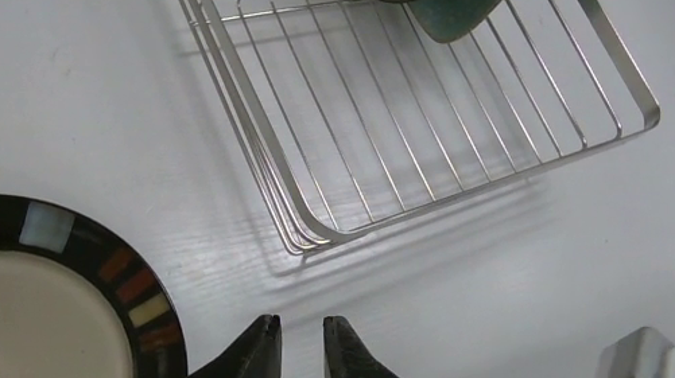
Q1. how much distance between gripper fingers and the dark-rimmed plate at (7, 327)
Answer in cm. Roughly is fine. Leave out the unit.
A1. 25

